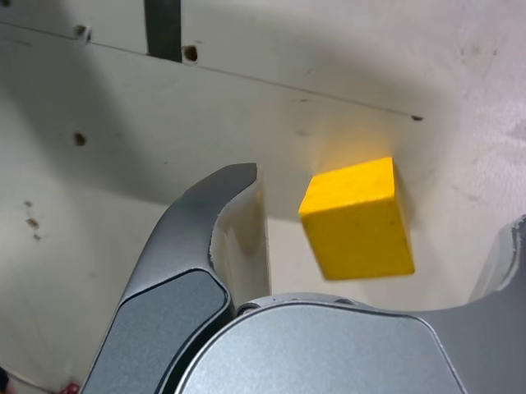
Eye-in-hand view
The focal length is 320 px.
The yellow cube at (349, 209) is roughly 4cm across.
From where the picture was taken, the yellow cube at (349, 209) is about 13cm away.
